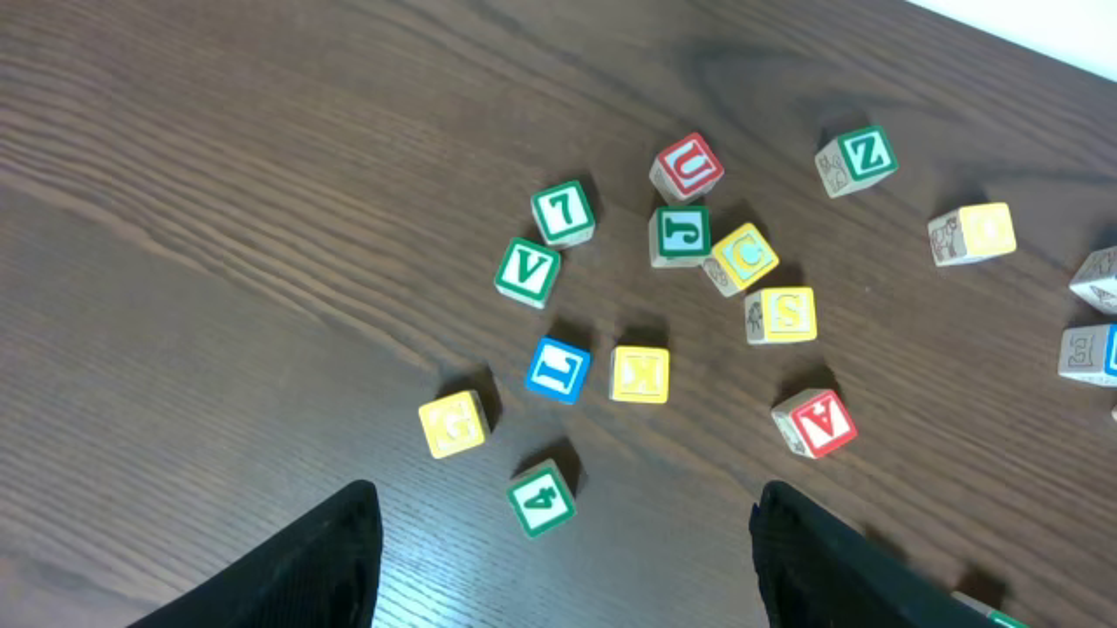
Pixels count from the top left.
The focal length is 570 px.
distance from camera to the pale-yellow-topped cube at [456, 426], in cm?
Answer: 31.1
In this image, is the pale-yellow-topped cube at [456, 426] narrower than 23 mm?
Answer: No.
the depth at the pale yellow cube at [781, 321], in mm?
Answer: 321
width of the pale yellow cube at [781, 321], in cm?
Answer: 3.7
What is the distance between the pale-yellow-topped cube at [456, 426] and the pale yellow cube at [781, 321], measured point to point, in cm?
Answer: 19.1
